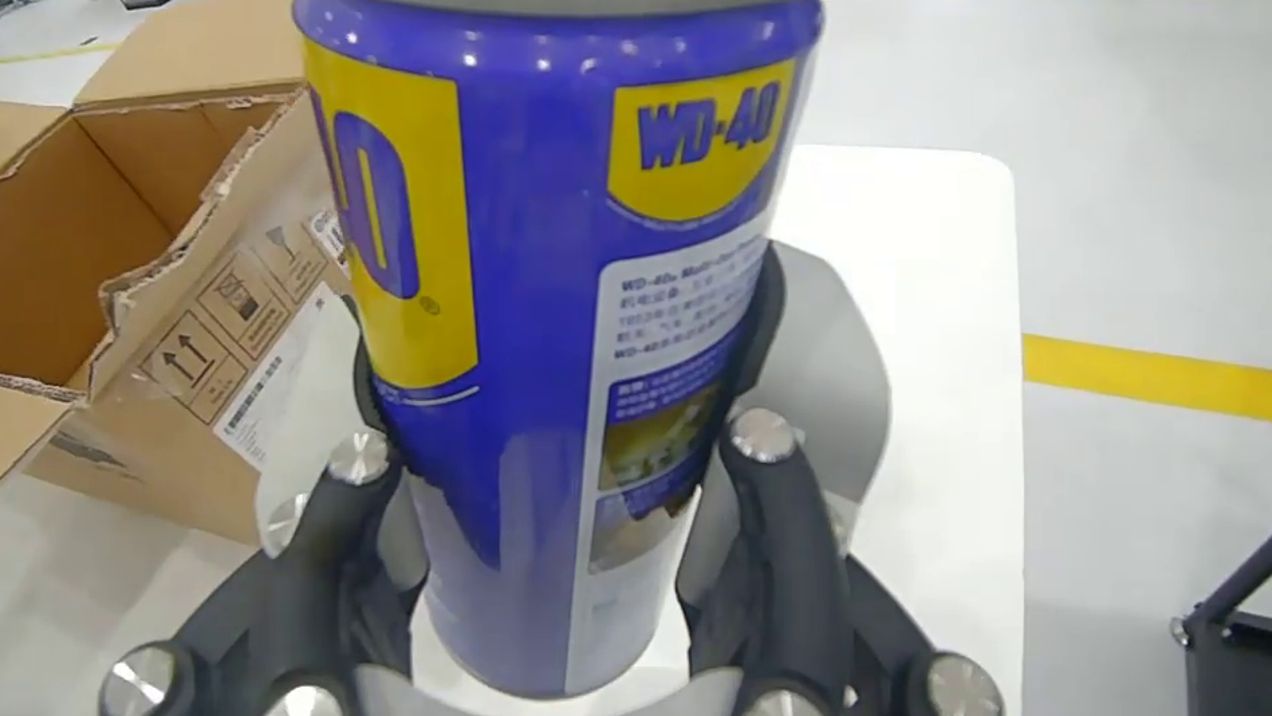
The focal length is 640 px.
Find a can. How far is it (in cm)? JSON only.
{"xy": [554, 219], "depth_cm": 6.8}
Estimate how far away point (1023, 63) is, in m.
1.763
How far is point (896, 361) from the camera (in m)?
0.349
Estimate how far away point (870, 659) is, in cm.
7.0
